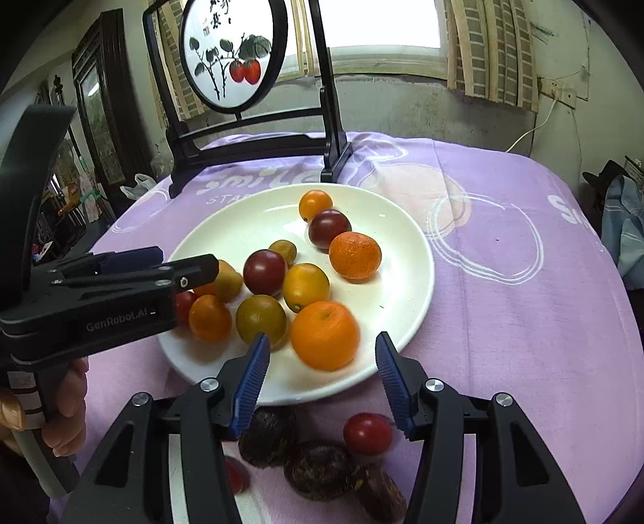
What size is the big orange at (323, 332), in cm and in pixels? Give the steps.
Real span ≈ 4.4 cm
Edge pixels: (306, 306), (345, 365)
Span in pixels = √((345 − 306)² + (365 − 306)²) = 71 px
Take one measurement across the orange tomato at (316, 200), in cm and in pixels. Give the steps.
Real span ≈ 3.7 cm
Edge pixels: (299, 212), (327, 194)
Span in pixels = √((327 − 299)² + (212 − 194)²) = 33 px
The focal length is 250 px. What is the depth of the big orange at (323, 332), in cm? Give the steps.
Depth = focal length × real span / span in pixels = 250 × 4.4 / 71 = 15.5 cm
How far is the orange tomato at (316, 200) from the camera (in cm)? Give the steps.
Depth = focal length × real span / span in pixels = 250 × 3.7 / 33 = 28.0 cm
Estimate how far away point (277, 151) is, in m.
0.392
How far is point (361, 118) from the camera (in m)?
0.847
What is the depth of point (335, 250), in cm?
20.4
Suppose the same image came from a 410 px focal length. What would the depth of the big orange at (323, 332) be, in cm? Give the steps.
Depth = focal length × real span / span in pixels = 410 × 4.4 / 71 = 25.4 cm
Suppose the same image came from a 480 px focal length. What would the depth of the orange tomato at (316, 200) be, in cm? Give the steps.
Depth = focal length × real span / span in pixels = 480 × 3.7 / 33 = 53.8 cm
